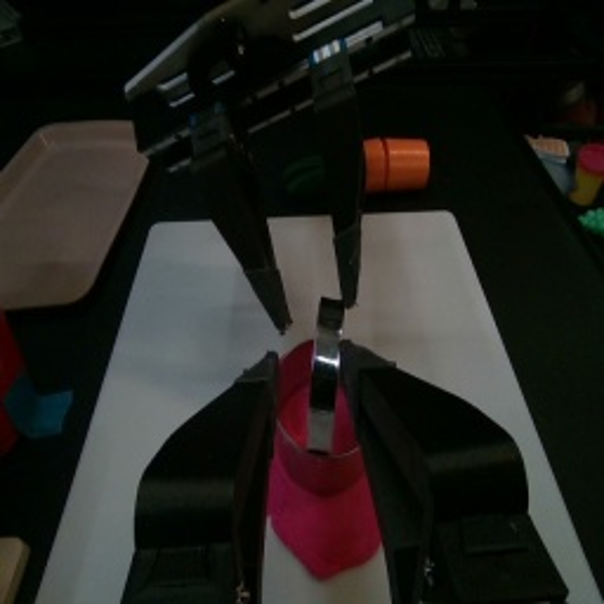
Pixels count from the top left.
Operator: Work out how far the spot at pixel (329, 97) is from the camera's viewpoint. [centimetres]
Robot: That's 15.7 cm.
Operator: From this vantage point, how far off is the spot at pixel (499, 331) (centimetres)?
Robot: The spot at pixel (499, 331) sits about 27.1 cm away.
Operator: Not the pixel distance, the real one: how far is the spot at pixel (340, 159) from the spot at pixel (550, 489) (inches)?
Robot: The distance is about 7.3 in.
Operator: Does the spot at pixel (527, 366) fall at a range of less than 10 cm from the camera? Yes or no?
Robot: No
